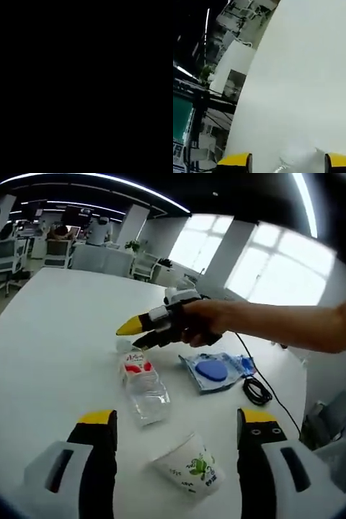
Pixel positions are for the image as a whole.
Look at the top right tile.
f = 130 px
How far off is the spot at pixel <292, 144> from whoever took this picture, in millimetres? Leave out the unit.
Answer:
165
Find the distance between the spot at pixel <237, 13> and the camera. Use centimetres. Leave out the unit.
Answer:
430.5
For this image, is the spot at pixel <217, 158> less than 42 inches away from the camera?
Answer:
no
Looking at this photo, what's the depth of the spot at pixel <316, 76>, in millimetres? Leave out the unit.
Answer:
169
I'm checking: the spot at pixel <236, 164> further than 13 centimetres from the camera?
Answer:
no
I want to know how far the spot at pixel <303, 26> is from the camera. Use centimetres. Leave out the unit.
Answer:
24.8
